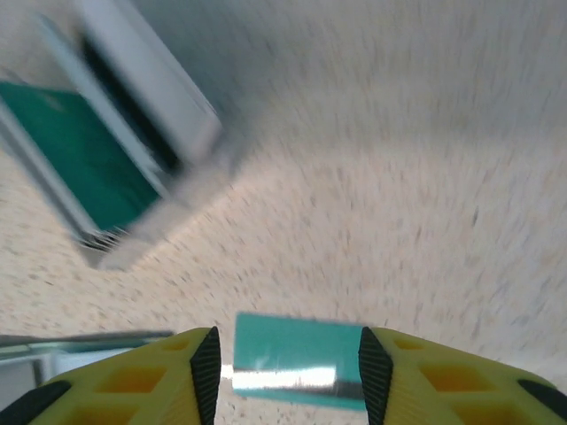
Comparing the point at [53, 104] with the point at [195, 80], the nearer to the camera is the point at [53, 104].
Comparing the point at [34, 377] with the point at [197, 366], the nearer to the camera is the point at [197, 366].
Comparing the point at [89, 237] with the point at [125, 278], the nearer to the camera is the point at [89, 237].
Measured in 3D, the distance from the point at [203, 358] to the point at [197, 366] is 0.4 cm.
The segment joining the point at [34, 377] and the point at [53, 104] has a length of 17.7 cm.
Along the camera's viewing axis, the point at [203, 358] is 7.7 cm out.
